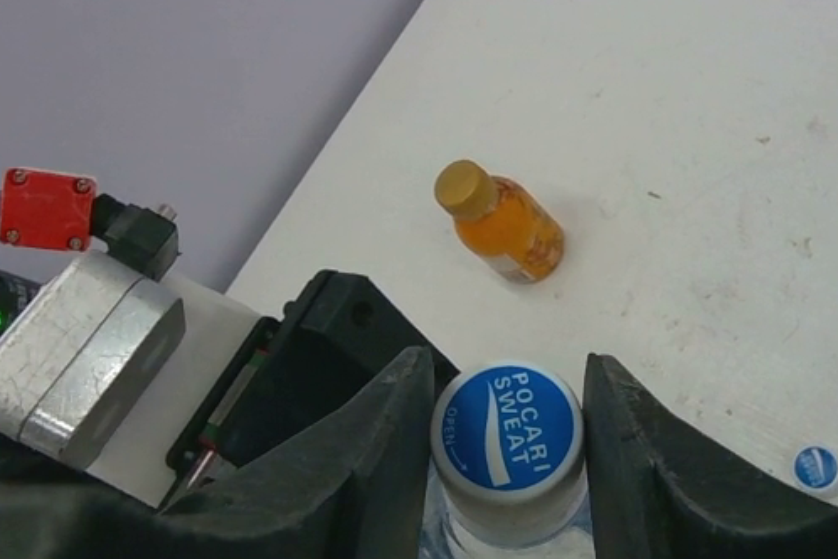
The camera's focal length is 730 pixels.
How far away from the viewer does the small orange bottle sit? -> 21.6 inches
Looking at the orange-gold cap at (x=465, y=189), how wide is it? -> 1.8 inches
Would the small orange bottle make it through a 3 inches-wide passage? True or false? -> true
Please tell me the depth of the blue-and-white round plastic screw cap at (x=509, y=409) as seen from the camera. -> 5.4 inches
